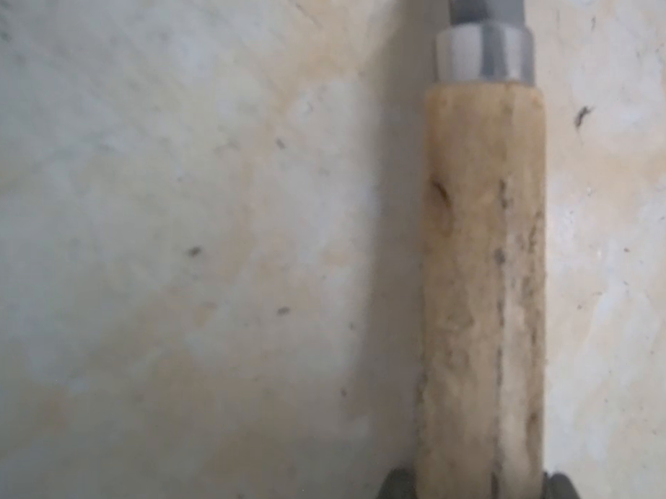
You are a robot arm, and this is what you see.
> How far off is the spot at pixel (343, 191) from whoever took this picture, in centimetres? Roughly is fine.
about 8 cm
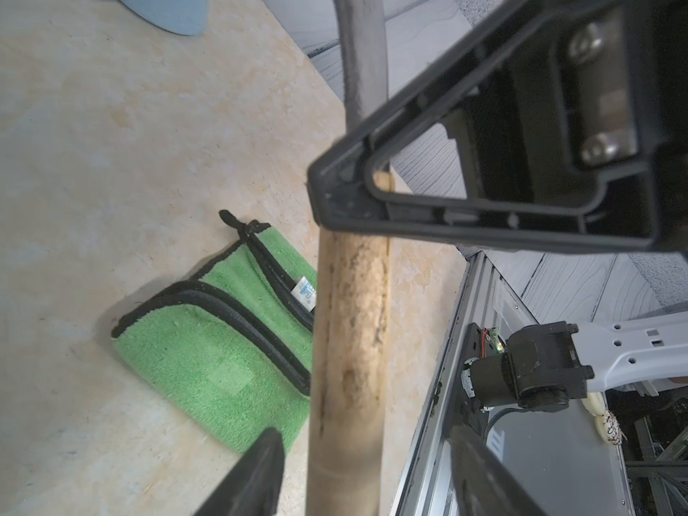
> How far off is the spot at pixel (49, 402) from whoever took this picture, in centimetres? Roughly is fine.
about 18 cm
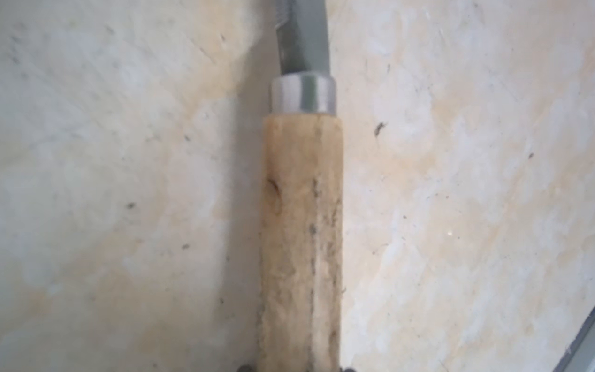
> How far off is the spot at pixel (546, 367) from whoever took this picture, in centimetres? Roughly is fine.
about 17 cm
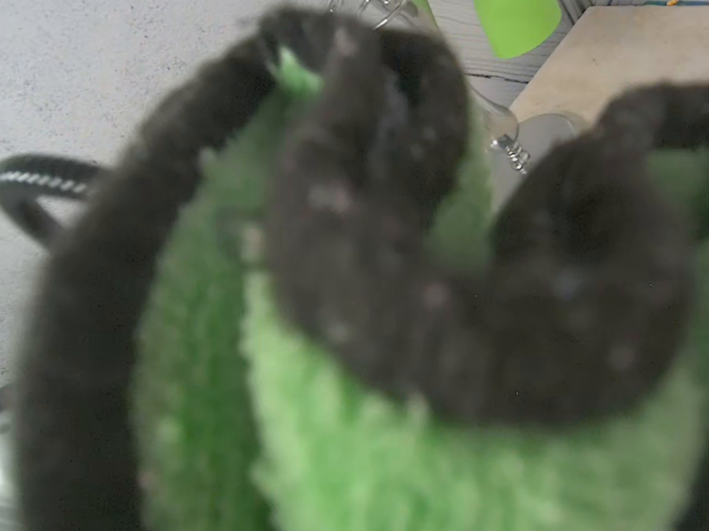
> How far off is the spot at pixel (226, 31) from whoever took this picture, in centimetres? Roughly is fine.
about 63 cm
